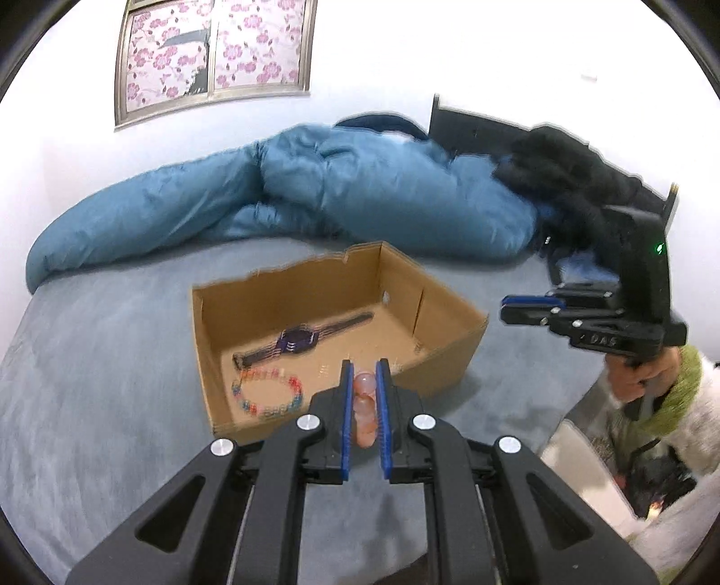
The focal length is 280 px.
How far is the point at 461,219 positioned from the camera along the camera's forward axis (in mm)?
544

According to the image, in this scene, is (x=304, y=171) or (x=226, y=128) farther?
(x=226, y=128)

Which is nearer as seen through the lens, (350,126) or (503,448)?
(503,448)

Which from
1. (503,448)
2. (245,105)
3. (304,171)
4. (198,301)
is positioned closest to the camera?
(503,448)

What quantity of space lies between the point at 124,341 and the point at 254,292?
0.27m

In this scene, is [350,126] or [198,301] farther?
[350,126]

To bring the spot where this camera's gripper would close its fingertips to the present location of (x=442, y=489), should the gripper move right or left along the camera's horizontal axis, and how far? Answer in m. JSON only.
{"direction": "right", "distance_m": 0.020}

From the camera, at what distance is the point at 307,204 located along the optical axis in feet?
1.97

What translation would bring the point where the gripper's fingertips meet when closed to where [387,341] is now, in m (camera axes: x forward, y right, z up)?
(0.284, 0.041, -0.023)

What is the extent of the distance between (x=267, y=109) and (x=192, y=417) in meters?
1.91

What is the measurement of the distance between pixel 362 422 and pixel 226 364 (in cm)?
30.9

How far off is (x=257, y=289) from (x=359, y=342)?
16.6 cm

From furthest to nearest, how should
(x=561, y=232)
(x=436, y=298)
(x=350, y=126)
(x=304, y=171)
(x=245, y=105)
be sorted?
1. (x=245, y=105)
2. (x=350, y=126)
3. (x=561, y=232)
4. (x=304, y=171)
5. (x=436, y=298)

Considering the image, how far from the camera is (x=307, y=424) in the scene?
0.08m

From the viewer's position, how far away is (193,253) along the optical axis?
0.60 meters

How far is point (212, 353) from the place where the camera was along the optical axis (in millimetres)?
327

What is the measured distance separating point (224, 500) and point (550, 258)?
0.92 metres

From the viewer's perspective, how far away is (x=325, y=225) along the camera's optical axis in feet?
2.28

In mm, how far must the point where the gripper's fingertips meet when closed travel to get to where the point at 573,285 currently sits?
235

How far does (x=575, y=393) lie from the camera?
1.103 ft

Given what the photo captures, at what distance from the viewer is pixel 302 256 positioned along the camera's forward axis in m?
0.62

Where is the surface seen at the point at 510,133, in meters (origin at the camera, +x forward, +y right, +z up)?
(1.025, 0.740, 0.832)

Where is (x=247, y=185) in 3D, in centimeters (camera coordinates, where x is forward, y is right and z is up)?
(63.1, -29.4, 30.5)

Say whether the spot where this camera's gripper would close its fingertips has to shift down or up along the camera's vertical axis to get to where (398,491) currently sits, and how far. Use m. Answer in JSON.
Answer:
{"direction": "down", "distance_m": 0.155}

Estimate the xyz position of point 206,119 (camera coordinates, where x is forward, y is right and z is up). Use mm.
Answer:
(1283, -992, 1185)

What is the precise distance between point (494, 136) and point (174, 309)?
1.51 metres

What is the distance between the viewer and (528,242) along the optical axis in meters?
0.70
